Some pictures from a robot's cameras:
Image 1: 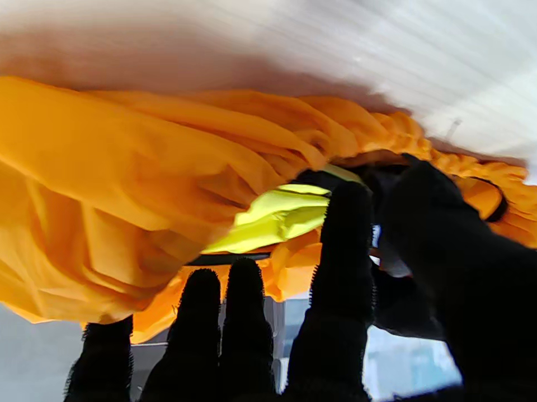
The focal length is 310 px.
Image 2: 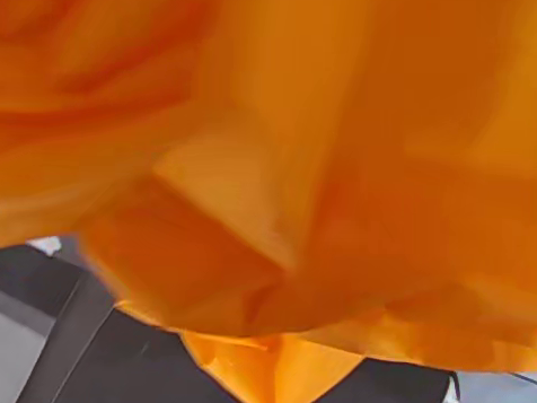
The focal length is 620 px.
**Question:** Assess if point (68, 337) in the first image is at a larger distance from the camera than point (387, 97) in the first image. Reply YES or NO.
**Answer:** YES.

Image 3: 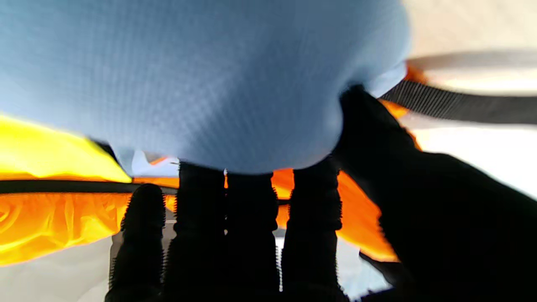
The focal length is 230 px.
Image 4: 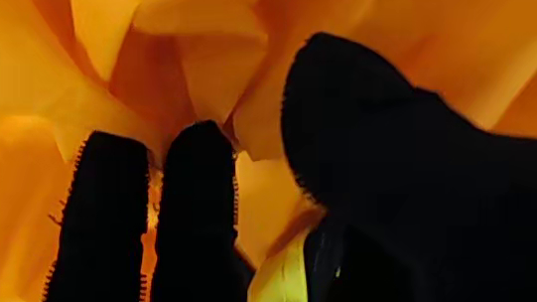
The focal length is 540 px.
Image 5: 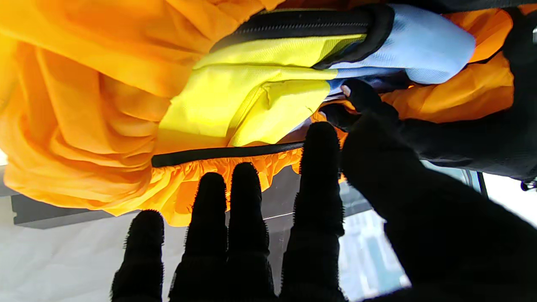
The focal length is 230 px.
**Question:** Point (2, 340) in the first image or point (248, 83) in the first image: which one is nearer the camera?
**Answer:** Point (248, 83) in the first image.

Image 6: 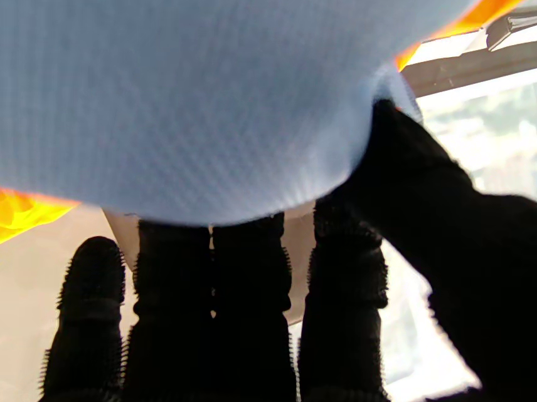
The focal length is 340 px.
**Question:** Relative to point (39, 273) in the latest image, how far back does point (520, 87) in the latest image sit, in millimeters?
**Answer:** Approximately 211 mm.

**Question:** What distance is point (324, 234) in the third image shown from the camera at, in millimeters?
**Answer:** Approximately 94 mm.

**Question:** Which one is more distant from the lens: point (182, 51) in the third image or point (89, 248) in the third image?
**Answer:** Point (89, 248) in the third image.

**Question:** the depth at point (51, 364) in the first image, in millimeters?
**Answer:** Approximately 502 mm.

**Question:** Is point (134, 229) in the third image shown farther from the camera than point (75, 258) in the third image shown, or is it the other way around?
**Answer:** Point (75, 258) in the third image shown.

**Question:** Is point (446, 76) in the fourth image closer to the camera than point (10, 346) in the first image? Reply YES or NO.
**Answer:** YES.

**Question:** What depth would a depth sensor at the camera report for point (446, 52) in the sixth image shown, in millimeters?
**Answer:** Approximately 646 mm.

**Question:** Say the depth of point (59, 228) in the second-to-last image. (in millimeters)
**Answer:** Approximately 494 mm.

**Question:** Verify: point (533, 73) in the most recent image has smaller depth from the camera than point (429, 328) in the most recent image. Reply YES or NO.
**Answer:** NO.

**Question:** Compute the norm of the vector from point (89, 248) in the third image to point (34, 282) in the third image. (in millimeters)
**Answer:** Approximately 110 mm.

